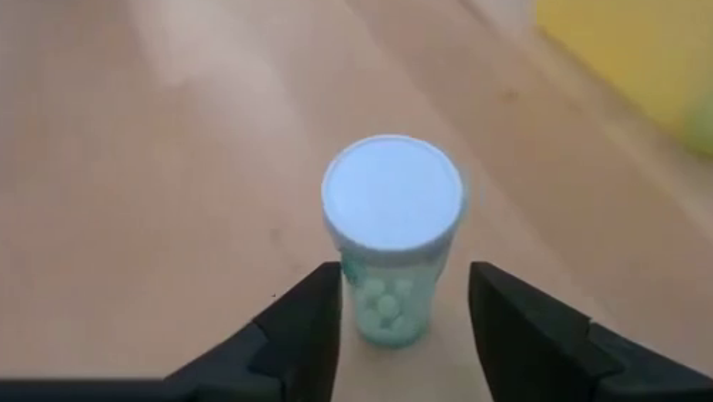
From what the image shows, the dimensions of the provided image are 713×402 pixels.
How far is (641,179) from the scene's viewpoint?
0.160 metres

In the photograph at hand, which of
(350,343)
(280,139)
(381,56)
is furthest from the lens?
(381,56)

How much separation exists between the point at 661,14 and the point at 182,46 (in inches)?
7.62

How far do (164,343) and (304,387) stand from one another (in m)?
0.078

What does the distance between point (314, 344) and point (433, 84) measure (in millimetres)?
142

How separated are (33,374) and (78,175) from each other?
0.073m

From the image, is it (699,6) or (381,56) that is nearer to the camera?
(699,6)

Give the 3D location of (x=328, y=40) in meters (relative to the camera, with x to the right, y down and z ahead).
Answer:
(-0.013, -0.074, 0.213)

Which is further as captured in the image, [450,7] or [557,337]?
[450,7]

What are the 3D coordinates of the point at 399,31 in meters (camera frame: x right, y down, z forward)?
(0.020, -0.078, 0.215)

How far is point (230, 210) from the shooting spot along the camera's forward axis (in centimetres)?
16.0

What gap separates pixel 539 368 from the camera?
0.236 ft

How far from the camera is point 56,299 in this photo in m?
0.143

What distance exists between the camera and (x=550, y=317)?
0.249 ft

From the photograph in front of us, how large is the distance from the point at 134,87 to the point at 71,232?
0.074m

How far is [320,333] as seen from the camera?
0.268 ft

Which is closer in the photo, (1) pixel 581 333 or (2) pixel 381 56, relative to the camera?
(1) pixel 581 333

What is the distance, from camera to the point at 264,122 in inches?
7.23

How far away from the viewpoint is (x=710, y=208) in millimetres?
152

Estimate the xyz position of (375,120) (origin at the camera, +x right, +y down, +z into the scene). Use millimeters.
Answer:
(8, -32, 182)

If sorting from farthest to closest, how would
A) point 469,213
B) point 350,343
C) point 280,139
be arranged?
point 280,139 > point 469,213 > point 350,343

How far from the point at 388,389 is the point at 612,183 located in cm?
10.6

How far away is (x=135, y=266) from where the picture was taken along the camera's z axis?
148 millimetres
